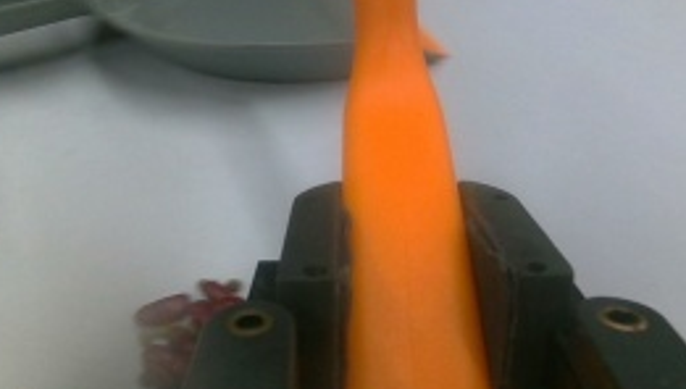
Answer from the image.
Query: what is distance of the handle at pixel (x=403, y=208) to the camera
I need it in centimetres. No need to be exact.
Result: 9
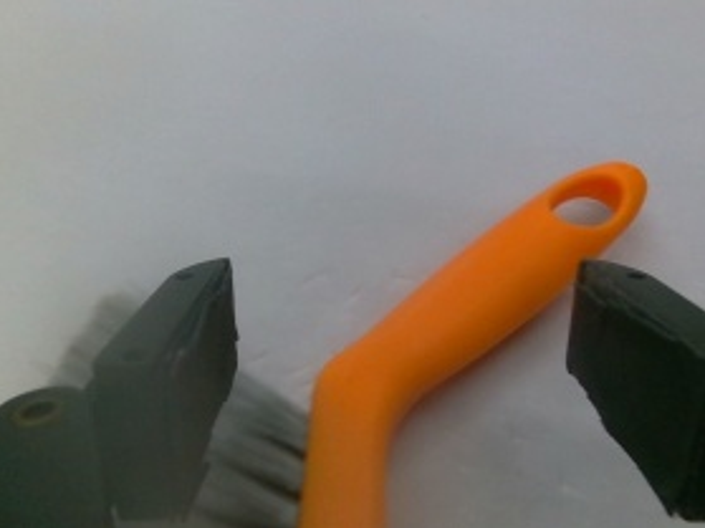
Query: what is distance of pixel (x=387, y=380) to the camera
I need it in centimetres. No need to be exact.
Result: 12
